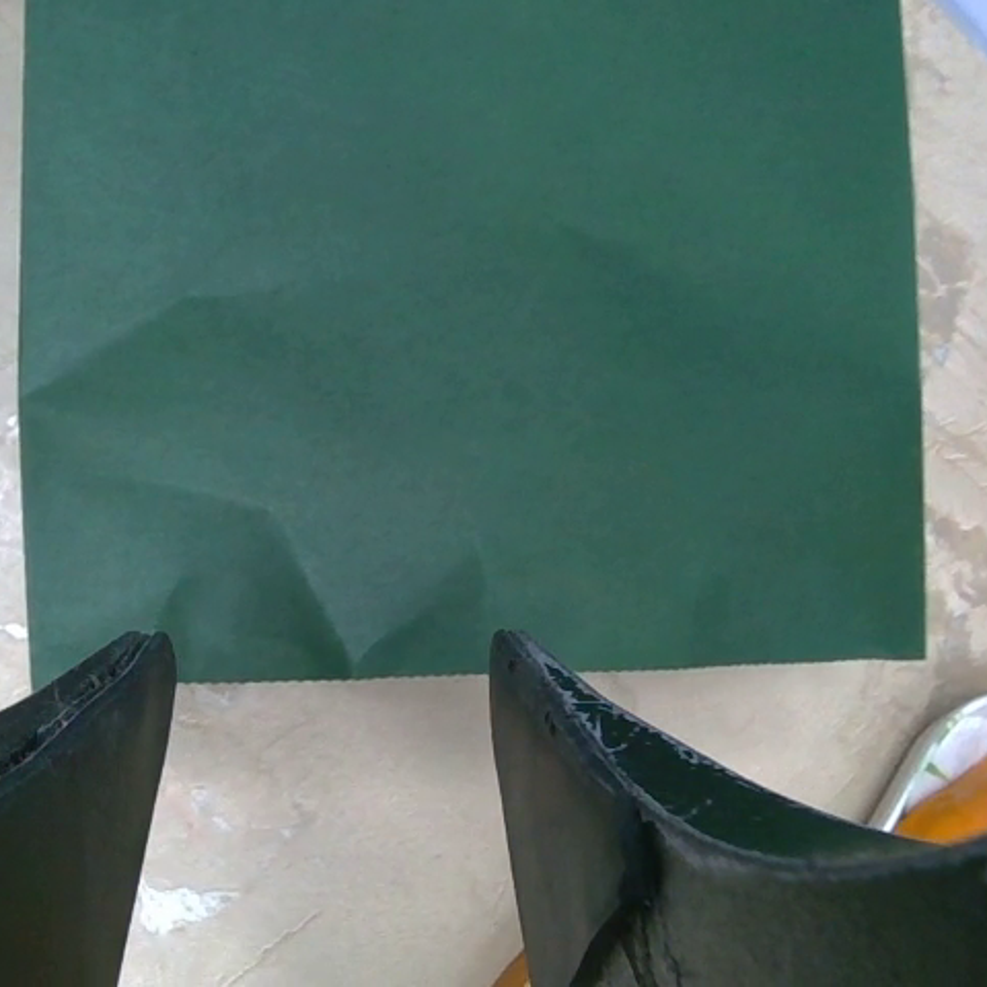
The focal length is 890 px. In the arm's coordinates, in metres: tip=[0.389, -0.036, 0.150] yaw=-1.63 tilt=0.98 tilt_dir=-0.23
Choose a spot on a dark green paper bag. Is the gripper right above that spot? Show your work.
Dark green paper bag: at (471, 293)
Going straight down, the gripper lands at: (278, 636)
Error right in the picture ~ 0.043 m
Error up in the picture ~ 0.082 m
Picture right, in the arm's axes = (cos(yaw), sin(yaw)) = (cos(-1.63), sin(-1.63)) = (-0.059, -0.998)
Picture up, in the arm's axes = (-sin(yaw), cos(yaw)) = (0.998, -0.059)
Move = error right * picture right + error up * picture up = 0.043 * (-0.059, -0.998) + 0.082 * (0.998, -0.059) = (0.079, -0.048) m
Target = tip + move = (0.389, -0.036) + (0.079, -0.048) = (0.468, -0.084) m
Length of the move = sqrt(0.079**2 + (-0.048)**2) = 0.092 m
Lined up (within 0.02 m)? 0.092 >= 0.02, so no
